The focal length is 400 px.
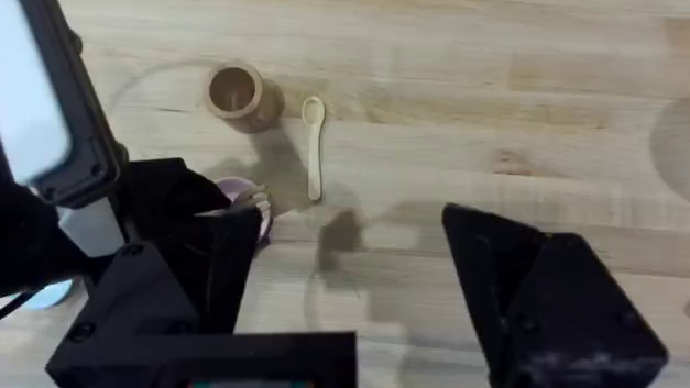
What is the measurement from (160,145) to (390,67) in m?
0.264

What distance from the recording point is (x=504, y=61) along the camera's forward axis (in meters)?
0.427

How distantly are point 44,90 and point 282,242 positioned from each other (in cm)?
28.8

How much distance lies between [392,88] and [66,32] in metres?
0.316

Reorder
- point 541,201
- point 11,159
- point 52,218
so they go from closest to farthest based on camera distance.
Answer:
1. point 11,159
2. point 52,218
3. point 541,201

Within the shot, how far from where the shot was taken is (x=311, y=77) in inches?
17.17

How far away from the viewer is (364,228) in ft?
1.370

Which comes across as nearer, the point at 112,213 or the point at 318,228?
the point at 112,213

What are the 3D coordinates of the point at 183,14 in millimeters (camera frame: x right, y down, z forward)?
(-183, -203, 452)

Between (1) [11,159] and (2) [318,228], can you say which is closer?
(1) [11,159]

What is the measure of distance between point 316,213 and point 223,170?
0.361 ft

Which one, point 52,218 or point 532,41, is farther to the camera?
point 532,41

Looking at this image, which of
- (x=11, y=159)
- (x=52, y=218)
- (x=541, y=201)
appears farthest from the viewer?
(x=541, y=201)

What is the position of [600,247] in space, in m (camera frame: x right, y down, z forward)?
(0.257, 0.054, 0.404)

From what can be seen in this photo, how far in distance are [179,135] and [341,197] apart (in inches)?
7.44

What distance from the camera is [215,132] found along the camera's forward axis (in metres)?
0.436

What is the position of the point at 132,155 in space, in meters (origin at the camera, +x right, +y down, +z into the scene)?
(-0.231, -0.042, 0.439)

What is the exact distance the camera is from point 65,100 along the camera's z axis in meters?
0.153

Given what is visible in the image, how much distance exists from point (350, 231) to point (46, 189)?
0.295 metres

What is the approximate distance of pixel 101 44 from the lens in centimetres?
45.3

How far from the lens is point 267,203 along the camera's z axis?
41.8cm

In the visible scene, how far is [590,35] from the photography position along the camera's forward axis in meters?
0.425

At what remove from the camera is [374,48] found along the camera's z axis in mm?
436
